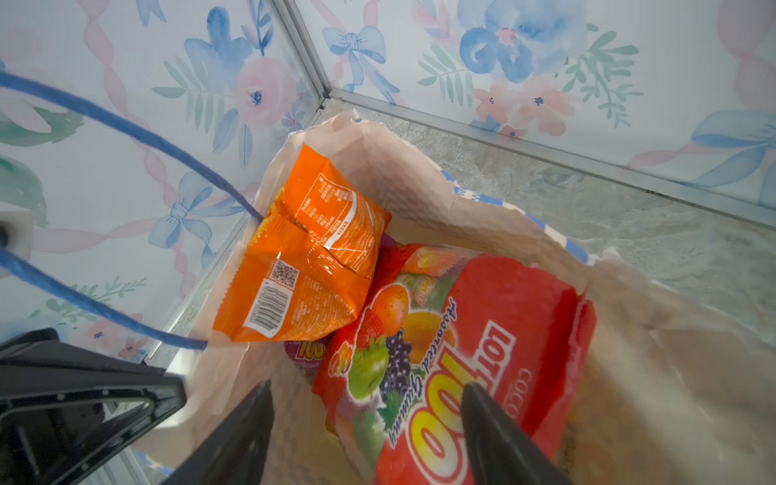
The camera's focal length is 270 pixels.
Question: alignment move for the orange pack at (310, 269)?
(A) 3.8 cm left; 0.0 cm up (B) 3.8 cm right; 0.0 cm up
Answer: A

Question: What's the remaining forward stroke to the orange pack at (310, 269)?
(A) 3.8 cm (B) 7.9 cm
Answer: B

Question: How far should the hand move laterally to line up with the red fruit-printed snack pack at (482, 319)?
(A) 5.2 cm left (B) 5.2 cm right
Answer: B

